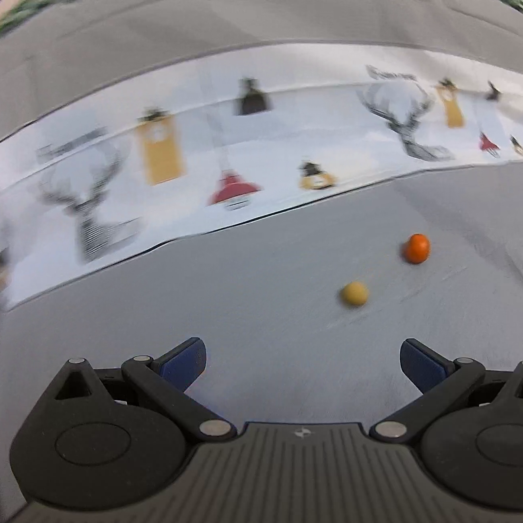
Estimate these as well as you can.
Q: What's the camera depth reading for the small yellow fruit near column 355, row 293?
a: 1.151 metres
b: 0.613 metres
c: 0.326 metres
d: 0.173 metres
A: c
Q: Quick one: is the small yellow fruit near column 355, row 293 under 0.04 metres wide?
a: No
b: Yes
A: b
